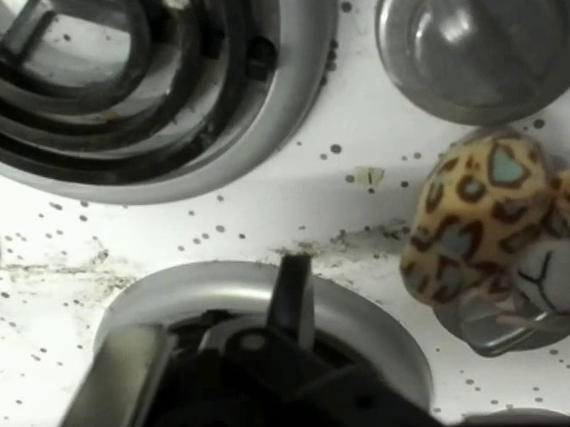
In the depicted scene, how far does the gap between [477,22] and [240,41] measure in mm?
57

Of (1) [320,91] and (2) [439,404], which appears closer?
(1) [320,91]

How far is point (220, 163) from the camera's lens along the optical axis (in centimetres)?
18.9

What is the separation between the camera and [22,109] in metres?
0.192

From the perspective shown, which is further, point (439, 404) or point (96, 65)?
point (439, 404)

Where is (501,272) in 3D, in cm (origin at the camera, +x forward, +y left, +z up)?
(16.2, -5.7, -1.6)

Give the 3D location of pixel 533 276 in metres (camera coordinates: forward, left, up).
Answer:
(0.156, -0.063, -0.016)

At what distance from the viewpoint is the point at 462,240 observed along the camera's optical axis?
0.157 metres

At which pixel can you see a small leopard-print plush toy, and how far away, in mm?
(484, 226), 154 mm

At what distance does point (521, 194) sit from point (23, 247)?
179 millimetres

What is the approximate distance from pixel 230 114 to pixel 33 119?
2.35 inches

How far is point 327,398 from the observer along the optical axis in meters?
0.090

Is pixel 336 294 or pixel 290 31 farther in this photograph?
pixel 336 294

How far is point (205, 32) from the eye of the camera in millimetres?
158

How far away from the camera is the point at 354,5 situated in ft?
0.507

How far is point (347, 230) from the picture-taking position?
20.4 cm

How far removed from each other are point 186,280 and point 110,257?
0.102 feet

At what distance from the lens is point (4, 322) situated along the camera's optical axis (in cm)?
28.0
